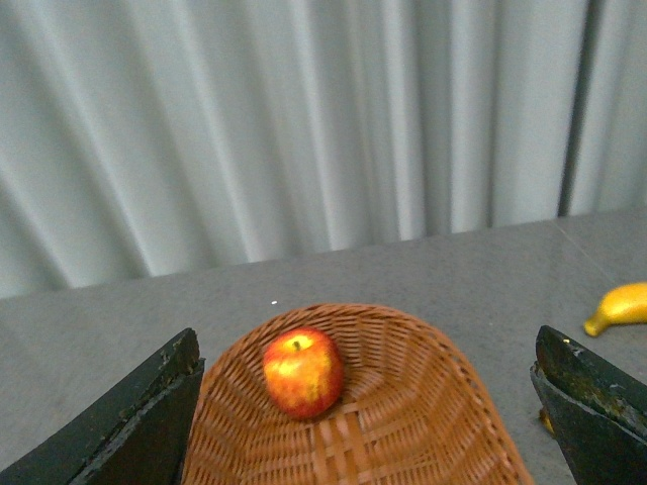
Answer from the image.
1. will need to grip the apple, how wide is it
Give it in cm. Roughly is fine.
approx. 7 cm
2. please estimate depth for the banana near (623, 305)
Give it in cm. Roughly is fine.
approx. 41 cm
